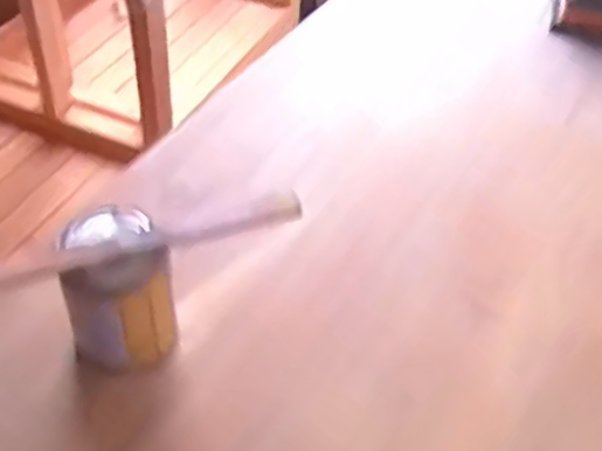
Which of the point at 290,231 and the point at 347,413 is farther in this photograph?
the point at 290,231

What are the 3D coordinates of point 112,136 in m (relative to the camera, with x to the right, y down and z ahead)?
(-0.419, -0.199, 1.638)

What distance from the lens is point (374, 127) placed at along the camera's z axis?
41.57 inches

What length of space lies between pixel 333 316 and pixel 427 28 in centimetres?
63.1

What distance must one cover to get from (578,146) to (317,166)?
0.352m

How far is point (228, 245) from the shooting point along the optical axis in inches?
33.12

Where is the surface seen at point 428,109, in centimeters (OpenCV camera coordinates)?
(18.4, -16.8, 108.9)

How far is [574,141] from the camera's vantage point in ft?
3.357

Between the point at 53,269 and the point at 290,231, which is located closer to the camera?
the point at 53,269

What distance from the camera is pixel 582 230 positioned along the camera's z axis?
3.013 feet

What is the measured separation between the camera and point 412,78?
114.4 cm

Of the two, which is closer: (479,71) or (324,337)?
(324,337)

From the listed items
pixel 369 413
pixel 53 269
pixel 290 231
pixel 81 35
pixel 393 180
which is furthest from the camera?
pixel 81 35

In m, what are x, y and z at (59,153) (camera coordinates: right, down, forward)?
(-0.538, -0.160, 1.631)

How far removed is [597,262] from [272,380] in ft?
1.387

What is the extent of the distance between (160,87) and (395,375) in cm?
100.6

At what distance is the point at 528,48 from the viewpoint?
3.980ft

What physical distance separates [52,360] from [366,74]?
0.652m

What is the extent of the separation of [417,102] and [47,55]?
0.932 metres

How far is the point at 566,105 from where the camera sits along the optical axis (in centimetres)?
108.6

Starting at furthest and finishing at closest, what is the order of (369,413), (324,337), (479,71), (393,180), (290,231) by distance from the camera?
(479,71), (393,180), (290,231), (324,337), (369,413)

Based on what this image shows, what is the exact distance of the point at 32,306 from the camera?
75.9 centimetres

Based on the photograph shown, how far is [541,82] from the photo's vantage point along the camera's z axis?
113.6 centimetres
